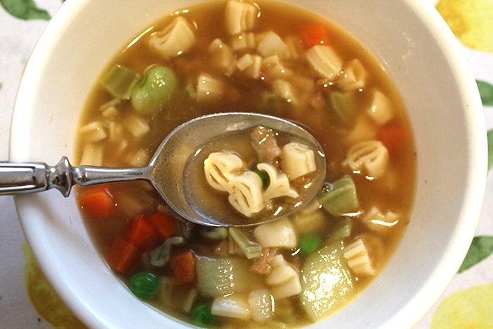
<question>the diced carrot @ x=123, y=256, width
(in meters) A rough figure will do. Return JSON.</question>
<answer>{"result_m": 0.01}</answer>
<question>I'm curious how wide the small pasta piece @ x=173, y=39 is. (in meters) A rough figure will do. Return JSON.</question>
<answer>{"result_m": 0.01}</answer>
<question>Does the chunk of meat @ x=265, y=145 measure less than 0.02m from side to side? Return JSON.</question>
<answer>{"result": true}</answer>
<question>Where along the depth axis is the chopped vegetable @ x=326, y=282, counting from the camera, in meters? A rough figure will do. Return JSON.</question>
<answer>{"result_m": 0.26}</answer>
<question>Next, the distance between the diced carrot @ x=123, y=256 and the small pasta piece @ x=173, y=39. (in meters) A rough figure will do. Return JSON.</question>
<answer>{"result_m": 0.07}</answer>
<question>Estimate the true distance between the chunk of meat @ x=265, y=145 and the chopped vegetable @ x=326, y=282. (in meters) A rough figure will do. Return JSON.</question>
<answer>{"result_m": 0.05}</answer>
